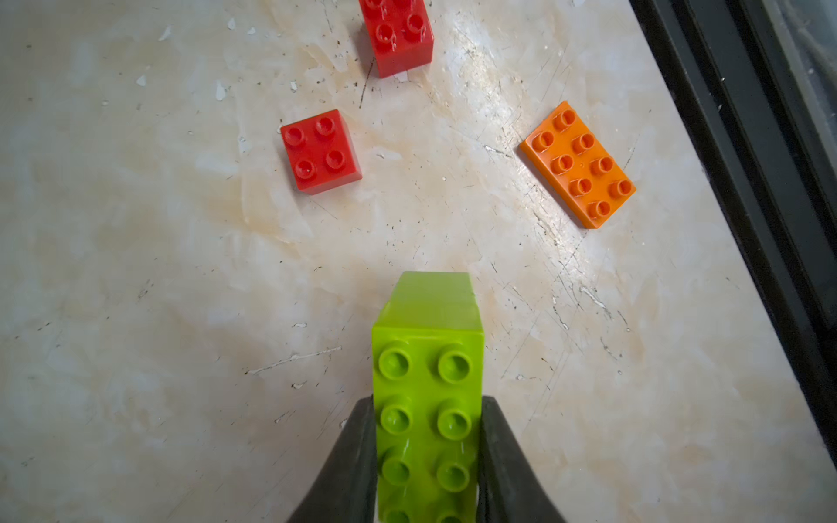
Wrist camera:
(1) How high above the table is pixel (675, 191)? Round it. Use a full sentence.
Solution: Pixel (675, 191) is 0 in above the table.
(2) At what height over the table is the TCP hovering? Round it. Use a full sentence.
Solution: The fingertips are 3 in off the table.
